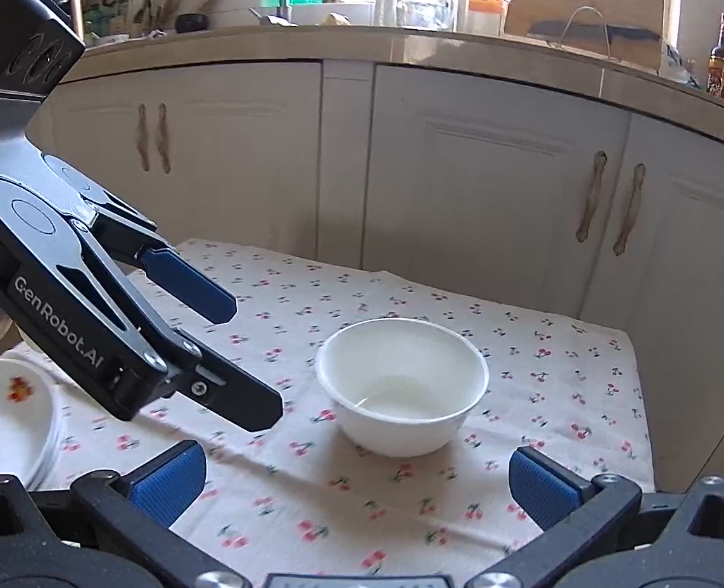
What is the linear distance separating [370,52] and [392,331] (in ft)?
1.482

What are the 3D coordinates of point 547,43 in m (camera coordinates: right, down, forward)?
(0.387, -0.537, 0.842)

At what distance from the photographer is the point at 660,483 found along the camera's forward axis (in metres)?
0.763

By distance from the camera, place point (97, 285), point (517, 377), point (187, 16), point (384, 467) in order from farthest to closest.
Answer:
point (187, 16)
point (517, 377)
point (384, 467)
point (97, 285)

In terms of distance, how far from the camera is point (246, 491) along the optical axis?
26.1 cm

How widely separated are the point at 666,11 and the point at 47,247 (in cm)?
121.3

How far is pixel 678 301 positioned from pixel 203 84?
870 millimetres

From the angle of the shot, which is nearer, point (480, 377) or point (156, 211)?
point (480, 377)

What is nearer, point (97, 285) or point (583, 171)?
point (97, 285)

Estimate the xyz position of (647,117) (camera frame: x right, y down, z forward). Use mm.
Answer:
(386, -250, 528)

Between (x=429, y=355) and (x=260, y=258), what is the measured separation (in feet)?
0.933

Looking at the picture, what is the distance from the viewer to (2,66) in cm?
9.2

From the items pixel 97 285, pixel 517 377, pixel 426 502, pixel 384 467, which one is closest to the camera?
pixel 97 285

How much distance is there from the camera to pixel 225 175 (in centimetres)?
82.5

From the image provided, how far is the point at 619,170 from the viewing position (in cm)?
58.0

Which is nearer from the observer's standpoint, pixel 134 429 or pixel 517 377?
pixel 134 429

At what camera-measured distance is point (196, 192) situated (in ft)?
2.833

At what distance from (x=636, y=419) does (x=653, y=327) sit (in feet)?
1.336

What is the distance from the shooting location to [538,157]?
2.046 feet

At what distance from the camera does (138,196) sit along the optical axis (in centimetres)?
92.0

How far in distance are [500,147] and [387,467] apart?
0.511 meters

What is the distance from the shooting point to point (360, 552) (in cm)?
22.9

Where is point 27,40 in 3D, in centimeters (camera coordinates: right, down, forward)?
(-9.4, -7.5, 9.5)
